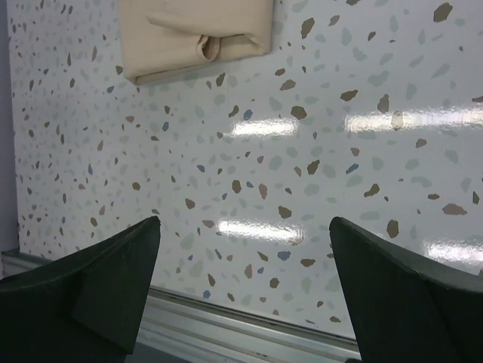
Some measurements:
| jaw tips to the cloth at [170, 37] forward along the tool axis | 33 cm |
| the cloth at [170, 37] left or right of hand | left |
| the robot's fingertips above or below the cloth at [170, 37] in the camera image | below |
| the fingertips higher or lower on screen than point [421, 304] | higher |
